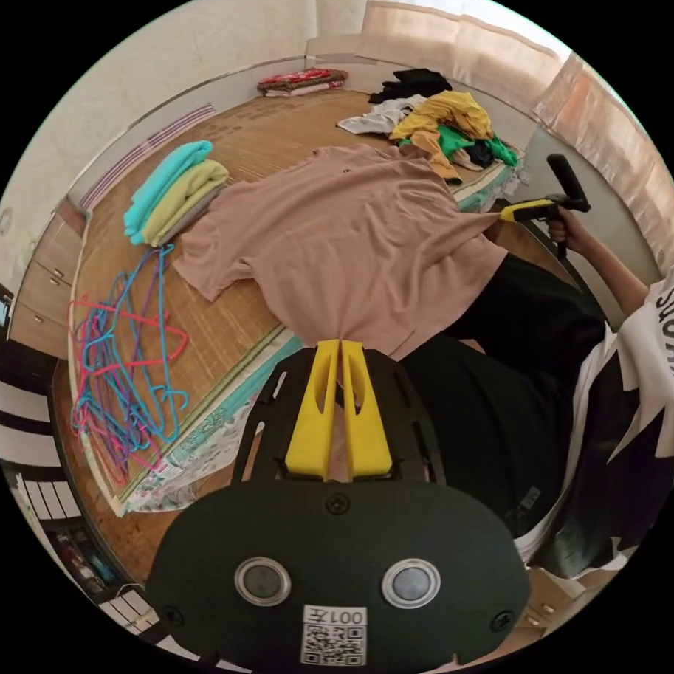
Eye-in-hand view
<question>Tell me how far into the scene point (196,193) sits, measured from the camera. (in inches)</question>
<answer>Approximately 13.7 in</answer>
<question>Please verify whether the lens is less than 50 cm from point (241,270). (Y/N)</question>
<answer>Y</answer>
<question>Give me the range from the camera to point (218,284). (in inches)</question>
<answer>Approximately 12.5 in</answer>
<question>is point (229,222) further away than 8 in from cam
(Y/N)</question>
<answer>Y</answer>
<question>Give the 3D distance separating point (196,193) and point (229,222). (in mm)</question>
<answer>Approximately 151 mm</answer>
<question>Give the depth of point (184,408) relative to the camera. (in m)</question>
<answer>Approximately 0.264 m</answer>
